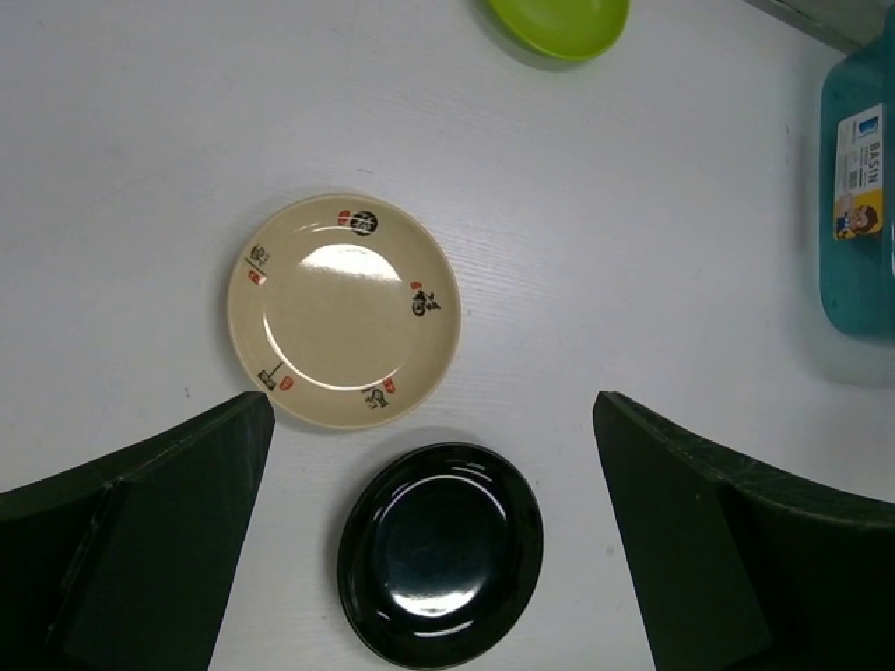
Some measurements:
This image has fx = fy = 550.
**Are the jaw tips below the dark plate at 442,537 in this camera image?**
no

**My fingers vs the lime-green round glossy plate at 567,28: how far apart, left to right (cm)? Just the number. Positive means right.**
10.2

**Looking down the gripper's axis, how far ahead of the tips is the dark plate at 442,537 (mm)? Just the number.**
50

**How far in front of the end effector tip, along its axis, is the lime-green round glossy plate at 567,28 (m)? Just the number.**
0.397

